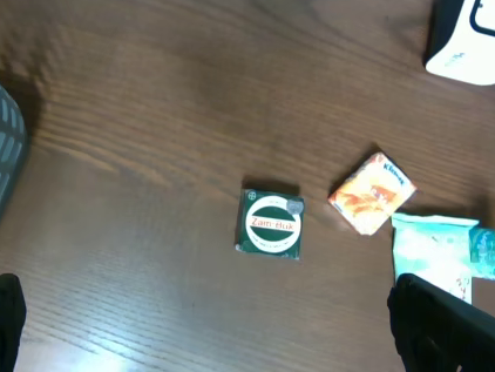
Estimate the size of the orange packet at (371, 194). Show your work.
True size ≈ 7.4 cm
Endpoints: (347, 219), (398, 168)
Size in pixels = √((398 - 347)² + (219 - 168)²) = 72 px
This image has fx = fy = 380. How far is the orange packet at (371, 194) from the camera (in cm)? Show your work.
Distance from the camera = focal length × true size / size in pixels = 380 × 7.4 / 72 = 39.1 cm
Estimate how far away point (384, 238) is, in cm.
41.4
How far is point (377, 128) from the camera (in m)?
0.431
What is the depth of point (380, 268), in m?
0.409
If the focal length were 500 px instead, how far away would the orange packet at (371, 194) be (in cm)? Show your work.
Distance from the camera = focal length × true size / size in pixels = 500 × 7.4 / 72 = 51.4 cm
